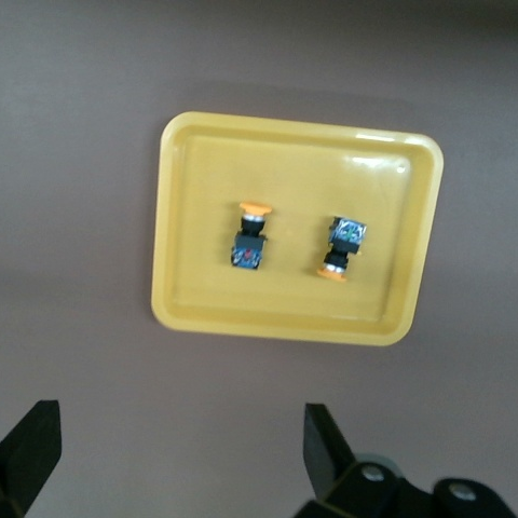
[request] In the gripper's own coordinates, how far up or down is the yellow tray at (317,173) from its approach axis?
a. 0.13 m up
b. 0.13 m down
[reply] a.
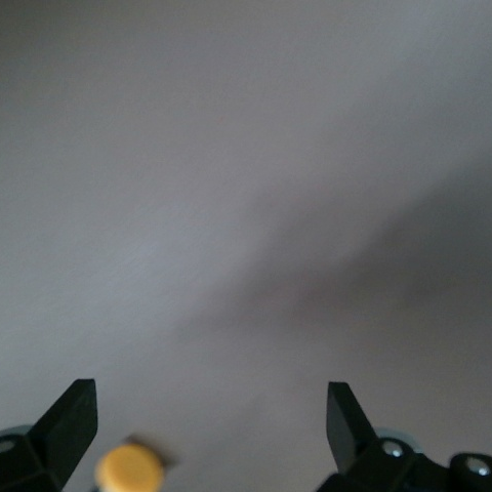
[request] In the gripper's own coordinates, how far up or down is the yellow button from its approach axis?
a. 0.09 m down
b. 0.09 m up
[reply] a.
